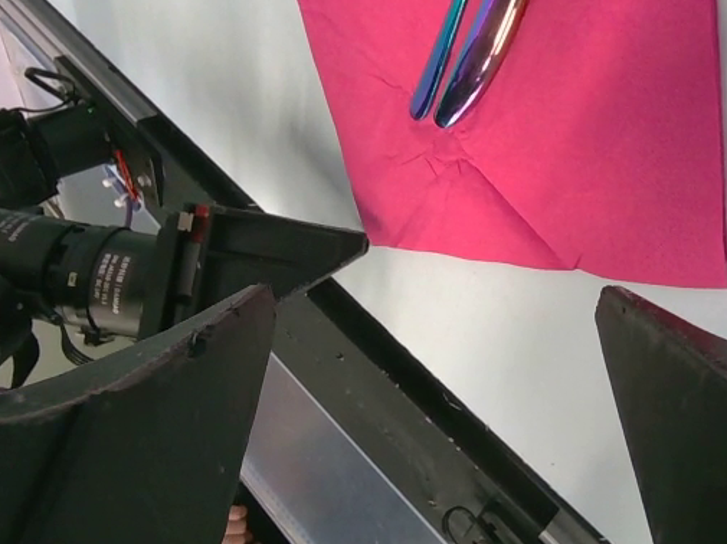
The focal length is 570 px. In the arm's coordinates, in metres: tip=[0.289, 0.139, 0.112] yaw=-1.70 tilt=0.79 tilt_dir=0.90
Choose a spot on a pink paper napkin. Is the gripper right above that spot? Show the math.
Pink paper napkin: pixel (585, 166)
Spot straight below the gripper: (605, 180)
Gap right in the image ≈ -0.009 m
Gap up in the image ≈ 0.004 m
Image right, in the arm's axes = (cos(yaw), sin(yaw)) = (cos(-1.70), sin(-1.70)) = (-0.129, -0.992)
Image up, in the arm's axes = (-sin(yaw), cos(yaw)) = (0.992, -0.129)
Move = gap right · image right + gap up · image up = -0.009 · (-0.129, -0.992) + 0.004 · (0.992, -0.129) = (0.005, 0.008) m
Goal = tip + move = (0.289, 0.139) + (0.005, 0.008) = (0.294, 0.147) m
Distance to move = √(0.005² + 0.008²) = 0.009 m
Lined up (within 0.02 m)? 0.009 < 0.02, so yes
